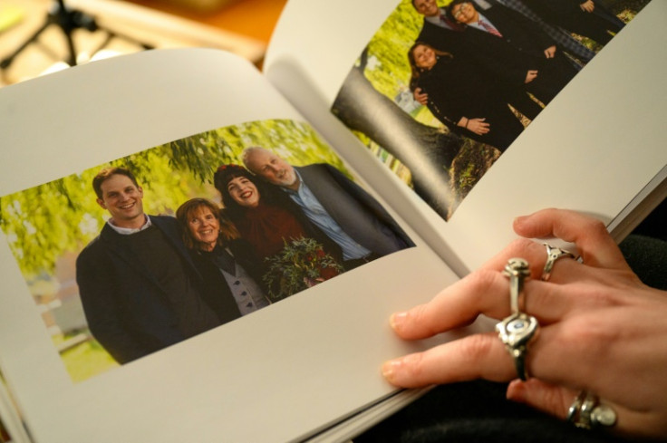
(1) Tell me the distance from the camera to the silver ring @ column 517, row 319. Round it. Use a full sentence.
Solution: From where the picture was taken, the silver ring @ column 517, row 319 is about 41 centimeters away.
(2) Where along the depth axis is the spot at column 209, row 192, counting from the camera? Round it. Use a full sentence.
Solution: The picture puts the spot at column 209, row 192 at a depth of 46 centimeters.
(3) Let me know the depth of the spot at column 578, row 287. Round it. Use a full sentence.
Solution: The distance between the lens and the spot at column 578, row 287 is 42 centimeters.
(4) Tell me how far into the scene the spot at column 66, row 147 sits, measured from the camera. Round it. Use a full sentence.
Solution: In this image, the depth of the spot at column 66, row 147 is roughly 47 centimeters.
